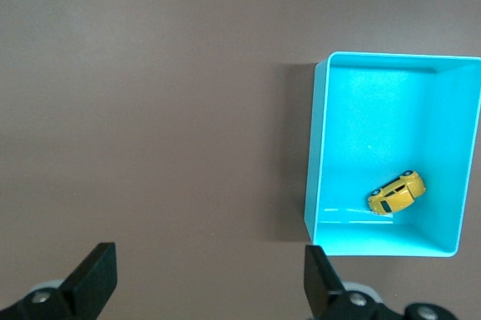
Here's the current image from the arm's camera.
What's the minimum gripper opening that fits around the yellow beetle car in centimeters? No need to be exact. Tell me briefly.
I'd say 5 centimetres.
Quick question, how long is the yellow beetle car in centimeters? No need to be exact. Tell me briefly.
Looks like 10 centimetres.
Say how far the yellow beetle car at (392, 198) is from the turquoise bin at (392, 115). I need it in centimeters. No need to be exact. Tell me briefly.
They're about 15 centimetres apart.
What's the distance from my viewpoint to the turquoise bin in centimeters? No need to be exact. Tell me briefly.
That's 58 centimetres.
